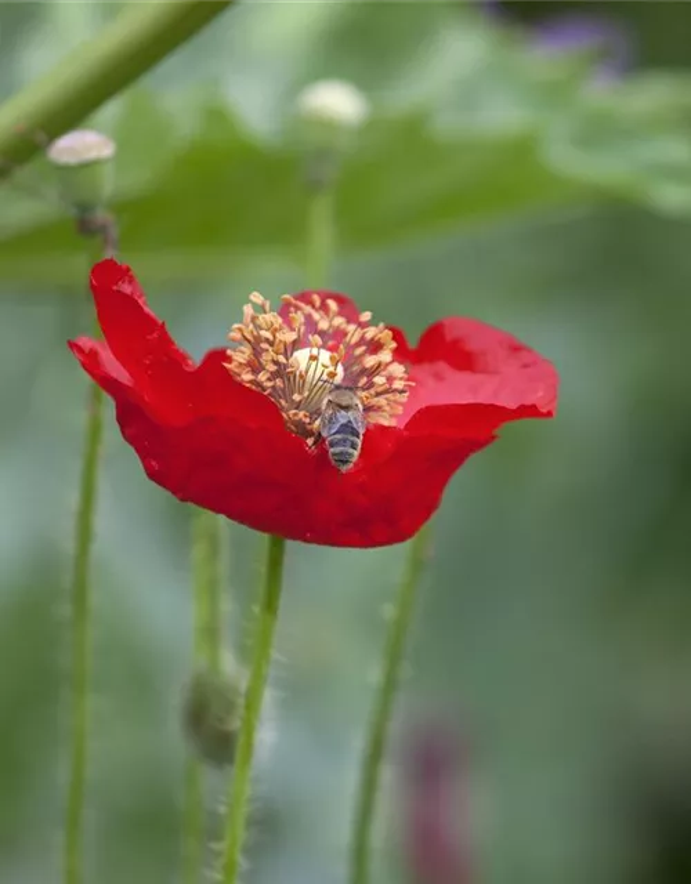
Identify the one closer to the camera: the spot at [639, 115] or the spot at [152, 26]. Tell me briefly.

The spot at [152, 26] is the nearer one.

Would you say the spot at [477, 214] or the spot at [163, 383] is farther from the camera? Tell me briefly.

The more distant is the spot at [477, 214].

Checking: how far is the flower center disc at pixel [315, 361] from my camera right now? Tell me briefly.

15.0 in, roughly.

